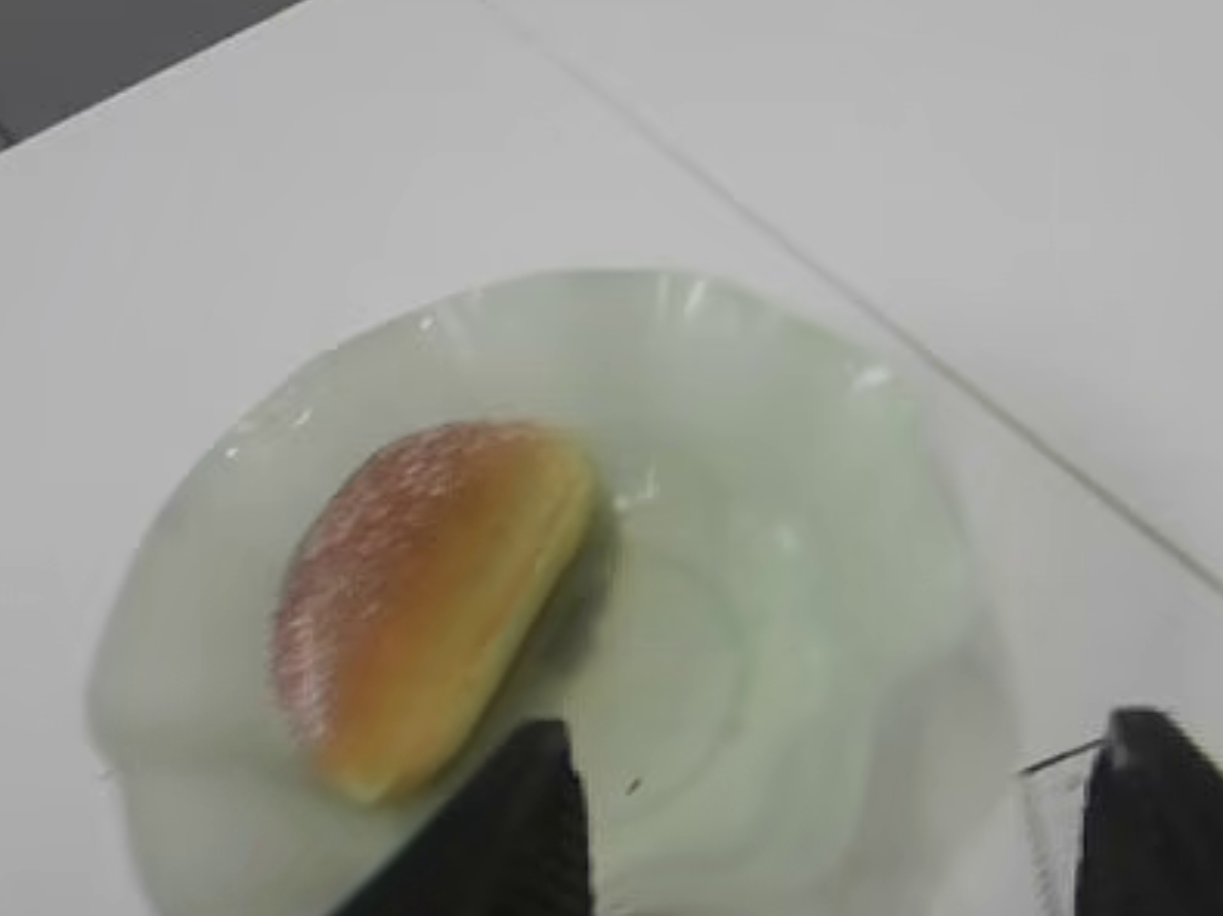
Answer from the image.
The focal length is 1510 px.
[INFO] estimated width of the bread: 58mm
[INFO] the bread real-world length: 98mm
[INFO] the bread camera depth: 373mm
